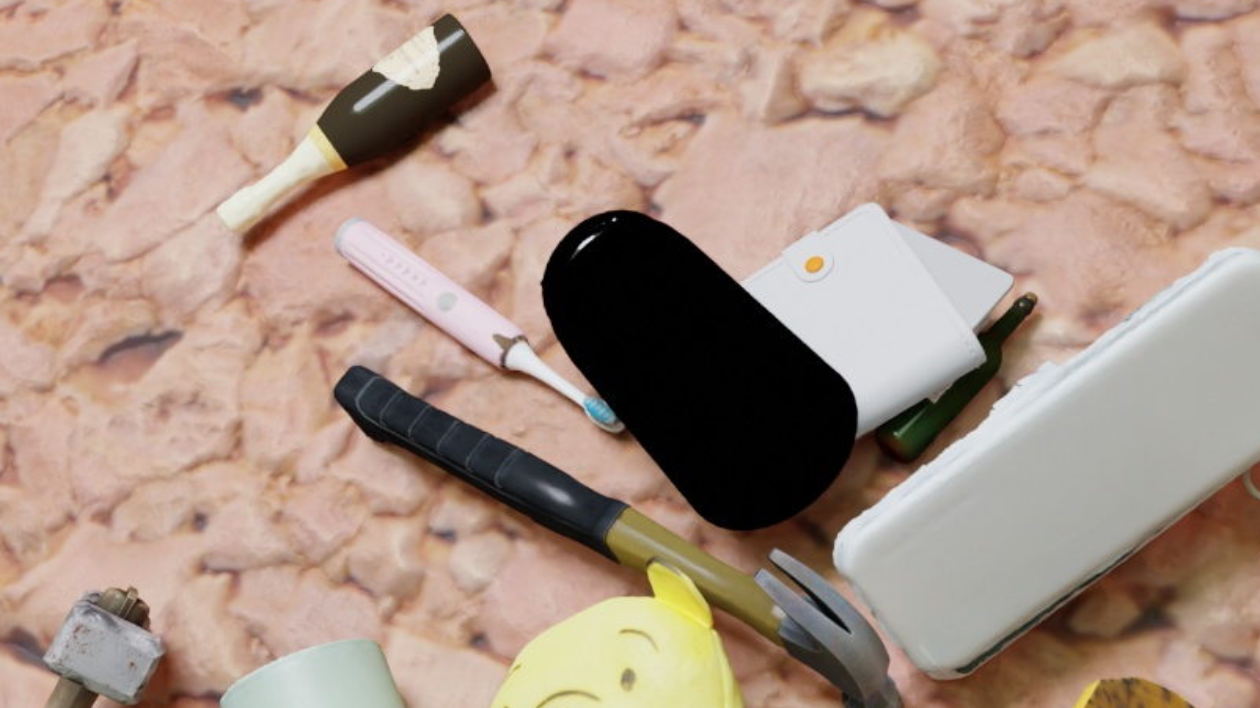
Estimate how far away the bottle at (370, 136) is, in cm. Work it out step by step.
Edge pixels: (228, 229), (473, 41)
Physical span across the line of sight ≈ 18.6 cm
Span in the image = √((473 − 228)² + (229 − 41)²) = 309 px
Focal length ≈ 1440 px
Distance = focal length × physical span / span in the image = 1440 × 18.6 / 309 = 86.7 cm
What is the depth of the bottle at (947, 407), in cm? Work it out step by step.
Edge pixels: (879, 448), (1037, 301)
Physical span across the line of sight ≈ 10.5 cm
Span in the image = √((1037 − 879)² + (448 − 301)²) = 216 px
Distance = focal length × physical span / span in the image = 1440 × 10.5 / 216 = 70.0 cm
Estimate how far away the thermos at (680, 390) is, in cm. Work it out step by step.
Edge pixels: (562, 238), (821, 495)
Physical span across the line of sight ≈ 17.6 cm
Span in the image = √((821 − 562)² + (495 − 238)²) = 365 px
Distance = focal length × physical span / span in the image = 1440 × 17.6 / 365 = 69.4 cm
